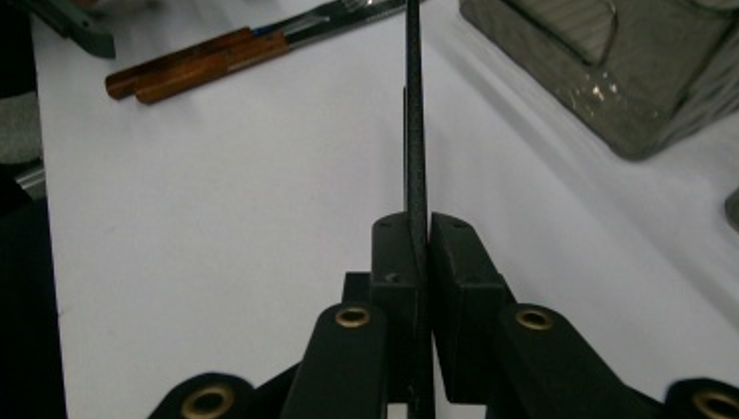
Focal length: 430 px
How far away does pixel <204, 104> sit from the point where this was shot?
Approx. 10.4 inches
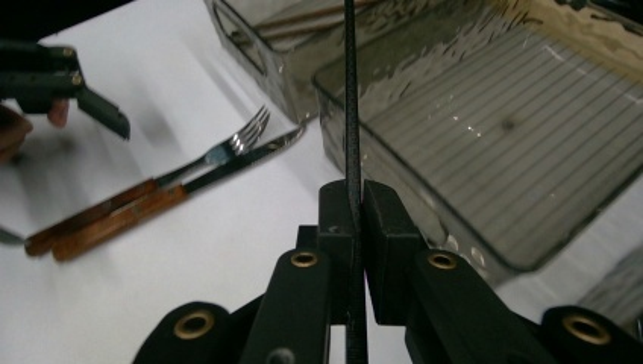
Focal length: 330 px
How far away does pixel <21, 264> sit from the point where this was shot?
Approx. 9.4 inches
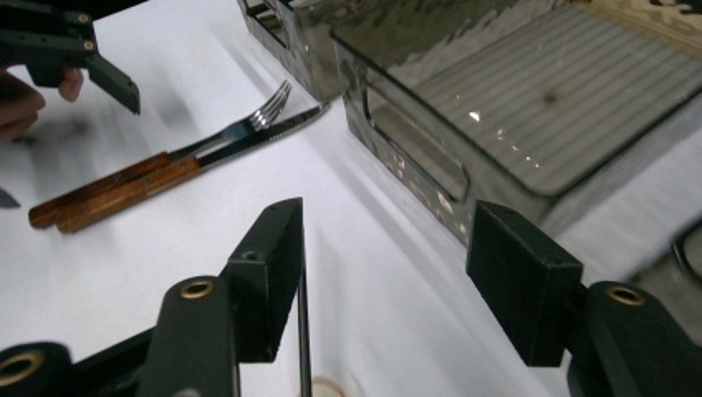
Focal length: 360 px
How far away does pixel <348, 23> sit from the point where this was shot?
Approx. 8.6 inches
